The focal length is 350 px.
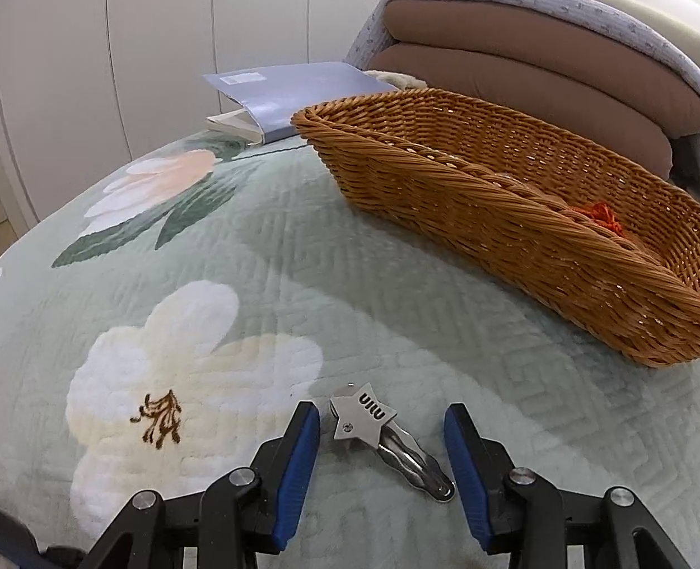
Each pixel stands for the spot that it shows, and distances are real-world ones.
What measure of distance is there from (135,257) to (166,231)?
0.031 metres

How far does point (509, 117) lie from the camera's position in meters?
0.252

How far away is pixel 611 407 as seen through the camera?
11.4 centimetres

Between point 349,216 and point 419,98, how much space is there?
0.481ft

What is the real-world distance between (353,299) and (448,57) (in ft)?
1.906

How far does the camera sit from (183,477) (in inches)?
4.02

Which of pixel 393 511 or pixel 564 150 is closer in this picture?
pixel 393 511

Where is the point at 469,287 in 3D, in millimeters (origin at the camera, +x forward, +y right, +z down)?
(170, 61, 1)

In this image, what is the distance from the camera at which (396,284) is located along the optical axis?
0.173 metres

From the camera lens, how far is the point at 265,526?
0.203ft

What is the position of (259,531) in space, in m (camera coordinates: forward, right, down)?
(0.061, -0.022, 0.054)

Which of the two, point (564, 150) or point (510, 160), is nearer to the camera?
point (564, 150)

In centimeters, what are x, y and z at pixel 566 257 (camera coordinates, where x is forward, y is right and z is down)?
(12.5, 9.1, -1.4)

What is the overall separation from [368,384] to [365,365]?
1.0cm

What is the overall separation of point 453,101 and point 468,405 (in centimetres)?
27.7

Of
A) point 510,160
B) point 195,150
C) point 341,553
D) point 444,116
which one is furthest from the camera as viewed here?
point 195,150

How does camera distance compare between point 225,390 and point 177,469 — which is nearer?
point 177,469

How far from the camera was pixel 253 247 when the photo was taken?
20.2 centimetres

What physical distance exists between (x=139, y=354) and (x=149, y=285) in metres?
0.052

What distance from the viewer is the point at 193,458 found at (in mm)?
108

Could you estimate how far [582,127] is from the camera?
425 millimetres

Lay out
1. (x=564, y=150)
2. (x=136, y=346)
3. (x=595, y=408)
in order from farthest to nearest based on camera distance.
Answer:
1. (x=564, y=150)
2. (x=136, y=346)
3. (x=595, y=408)

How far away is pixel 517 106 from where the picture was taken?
0.483m
